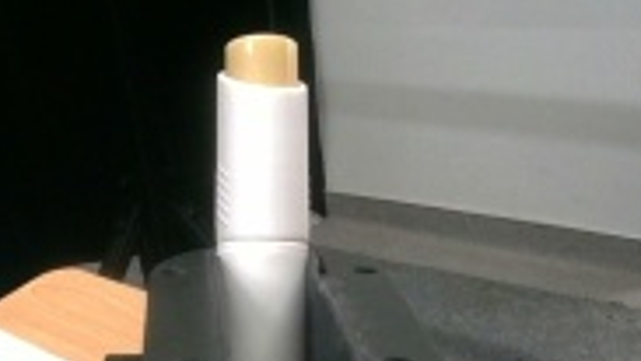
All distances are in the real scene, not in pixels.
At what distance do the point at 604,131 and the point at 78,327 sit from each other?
1.24m

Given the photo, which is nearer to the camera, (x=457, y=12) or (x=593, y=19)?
(x=593, y=19)

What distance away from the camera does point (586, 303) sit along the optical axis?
4.937 feet

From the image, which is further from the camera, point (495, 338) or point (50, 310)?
point (495, 338)

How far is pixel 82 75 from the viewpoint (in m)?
1.25

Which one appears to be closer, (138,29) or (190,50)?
(138,29)

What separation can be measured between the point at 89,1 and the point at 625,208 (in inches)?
41.30

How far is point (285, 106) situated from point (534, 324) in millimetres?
1446

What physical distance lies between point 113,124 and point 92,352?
94.2 centimetres

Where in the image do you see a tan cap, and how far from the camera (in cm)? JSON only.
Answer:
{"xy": [260, 61], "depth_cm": 9.6}

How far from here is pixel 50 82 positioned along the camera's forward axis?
3.899 ft

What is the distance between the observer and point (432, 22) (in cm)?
158.4

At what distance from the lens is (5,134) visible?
1118mm

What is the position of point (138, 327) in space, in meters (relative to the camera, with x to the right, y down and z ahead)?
(-0.115, 0.093, 0.465)

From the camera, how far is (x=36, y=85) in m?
1.16

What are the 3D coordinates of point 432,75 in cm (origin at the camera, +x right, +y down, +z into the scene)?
(21.6, -20.7, 163.1)

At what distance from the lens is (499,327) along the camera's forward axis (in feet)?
4.80

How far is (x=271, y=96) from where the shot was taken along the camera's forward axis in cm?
9.5
